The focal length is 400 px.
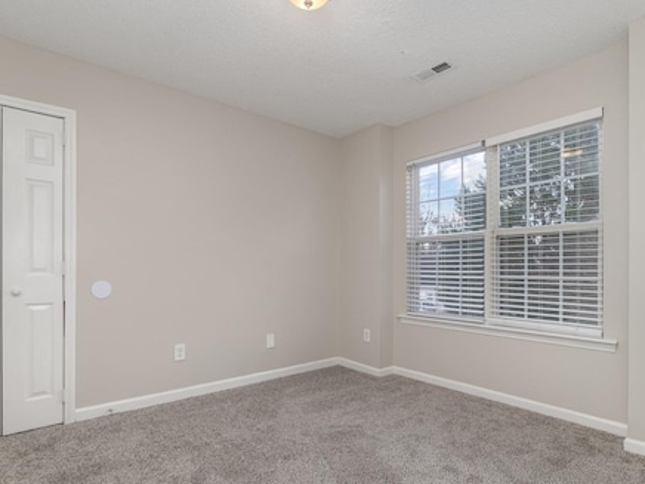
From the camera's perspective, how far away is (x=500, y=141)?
318cm

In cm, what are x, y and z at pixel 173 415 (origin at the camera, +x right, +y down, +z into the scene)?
(-108, 128, 291)

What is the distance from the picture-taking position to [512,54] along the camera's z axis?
2.72 m

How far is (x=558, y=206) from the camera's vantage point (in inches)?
111

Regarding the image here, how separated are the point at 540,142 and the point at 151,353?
3405mm

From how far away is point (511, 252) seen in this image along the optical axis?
3.11m

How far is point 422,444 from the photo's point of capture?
91.9 inches

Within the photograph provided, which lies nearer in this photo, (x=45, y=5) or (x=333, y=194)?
(x=45, y=5)

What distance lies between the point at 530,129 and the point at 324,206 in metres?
2.13

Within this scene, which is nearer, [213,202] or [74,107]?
[74,107]

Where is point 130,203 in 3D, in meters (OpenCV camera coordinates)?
(-1.45, -0.28, 3.15)

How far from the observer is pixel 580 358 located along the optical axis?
260 centimetres

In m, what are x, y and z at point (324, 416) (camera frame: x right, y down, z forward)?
(0.02, 1.28, 2.83)

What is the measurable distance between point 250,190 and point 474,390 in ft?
8.79

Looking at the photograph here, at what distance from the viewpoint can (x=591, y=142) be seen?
2.69m

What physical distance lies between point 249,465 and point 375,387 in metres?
1.64

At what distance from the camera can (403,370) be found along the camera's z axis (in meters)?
3.88

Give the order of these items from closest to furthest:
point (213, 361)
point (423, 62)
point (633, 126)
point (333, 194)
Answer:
point (633, 126)
point (423, 62)
point (213, 361)
point (333, 194)

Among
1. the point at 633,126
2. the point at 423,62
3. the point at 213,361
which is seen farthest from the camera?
the point at 213,361

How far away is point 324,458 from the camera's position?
2.20m

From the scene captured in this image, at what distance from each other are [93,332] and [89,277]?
395 millimetres

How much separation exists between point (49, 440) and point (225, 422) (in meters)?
1.05

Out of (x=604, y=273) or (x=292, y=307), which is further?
(x=292, y=307)
